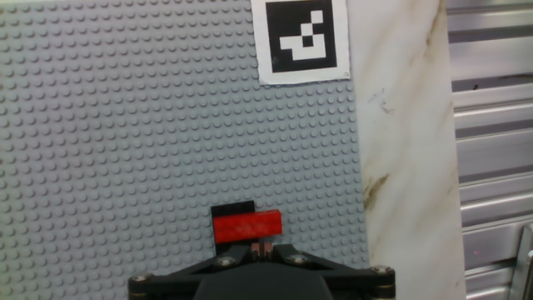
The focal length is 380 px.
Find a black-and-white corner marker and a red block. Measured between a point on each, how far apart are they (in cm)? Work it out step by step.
Black-and-white corner marker: pixel (301, 26), depth ≈ 27.8 cm
Red block: pixel (254, 225), depth ≈ 27.0 cm
Difference in the image plane ≈ 14.9 cm
Depth difference = 27.8 − 27.0 = 0.8 cm
Total distance = √(difference in the image plane² + depth difference²) = √(14.9² + 0.8²) = 14.9 cm
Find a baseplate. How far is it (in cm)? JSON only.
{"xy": [148, 134], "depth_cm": 26.4}
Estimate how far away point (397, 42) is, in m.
0.297
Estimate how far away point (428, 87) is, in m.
0.305
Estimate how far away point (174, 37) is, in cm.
26.3
